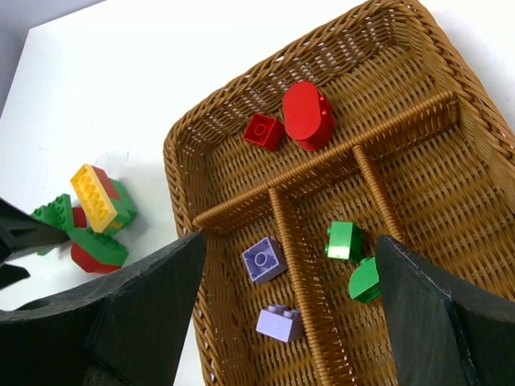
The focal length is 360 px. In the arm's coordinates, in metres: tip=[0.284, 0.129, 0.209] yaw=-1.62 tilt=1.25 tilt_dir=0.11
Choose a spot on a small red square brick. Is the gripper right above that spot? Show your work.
Small red square brick: at (263, 130)
Spot straight below the gripper: (390, 284)
Gap right in the picture ≈ -0.117 m
Gap up in the picture ≈ 0.162 m
Picture right, in the arm's axes = (cos(yaw), sin(yaw)) = (cos(-1.62), sin(-1.62)) = (-0.049, -0.999)
Picture up, in the arm's axes = (-sin(yaw), cos(yaw)) = (0.999, -0.049)
Move = gap right × picture right + gap up × picture up = -0.117 × (-0.049, -0.999) + 0.162 × (0.999, -0.049) = (0.168, 0.109) m
New position = tip + move = (0.284, 0.129) + (0.168, 0.109) = (0.452, 0.238) m
Length of the move = √(0.168² + 0.109²) = 0.200 m
Lined up (within 0.02 m)? 0.200 ≥ 0.02, so no
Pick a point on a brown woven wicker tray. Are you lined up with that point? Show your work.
Brown woven wicker tray: at (368, 43)
Spot straight below the gripper: (390, 284)
Gap right in the picture ≈ 0.002 m
Gap up in the picture ≈ 0.232 m
Picture right, in the arm's axes = (cos(yaw), sin(yaw)) = (cos(-1.62), sin(-1.62)) = (-0.049, -0.999)
Picture up, in the arm's axes = (-sin(yaw), cos(yaw)) = (0.999, -0.049)
Move = gap right × picture right + gap up × picture up = 0.002 × (-0.049, -0.999) + 0.232 × (0.999, -0.049) = (0.232, -0.013) m
New position = tip + move = (0.284, 0.129) + (0.232, -0.013) = (0.516, 0.116) m
Length of the move = √(0.232² + (-0.013)²) = 0.232 m
Lined up (within 0.02 m)? 0.232 ≥ 0.02, so no
